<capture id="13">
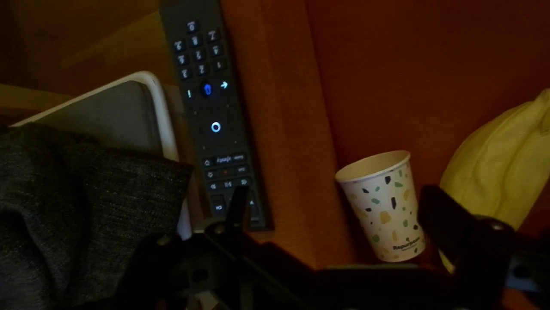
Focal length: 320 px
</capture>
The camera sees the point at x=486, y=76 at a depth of 36 centimetres.
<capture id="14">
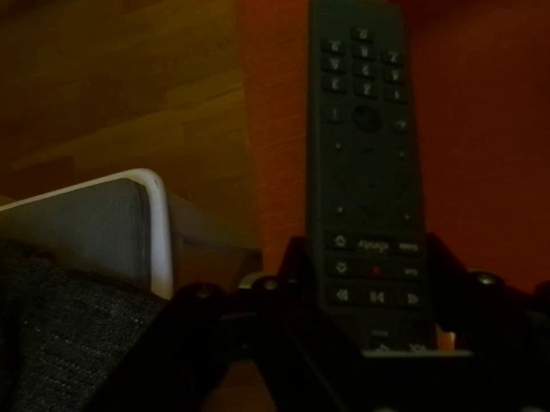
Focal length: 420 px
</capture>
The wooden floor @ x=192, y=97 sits 112 centimetres from the camera.
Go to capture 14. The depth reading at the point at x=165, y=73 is 116 centimetres.
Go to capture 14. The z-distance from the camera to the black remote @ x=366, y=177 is 16 centimetres.
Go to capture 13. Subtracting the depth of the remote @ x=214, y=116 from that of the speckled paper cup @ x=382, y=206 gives 12 centimetres.
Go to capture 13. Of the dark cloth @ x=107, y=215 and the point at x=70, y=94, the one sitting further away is the point at x=70, y=94.
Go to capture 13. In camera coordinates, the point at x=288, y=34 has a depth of 28 centimetres.
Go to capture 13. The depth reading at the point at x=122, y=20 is 114 centimetres.
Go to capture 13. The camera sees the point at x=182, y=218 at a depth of 52 centimetres.
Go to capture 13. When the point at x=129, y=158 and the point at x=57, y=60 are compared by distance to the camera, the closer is the point at x=129, y=158.
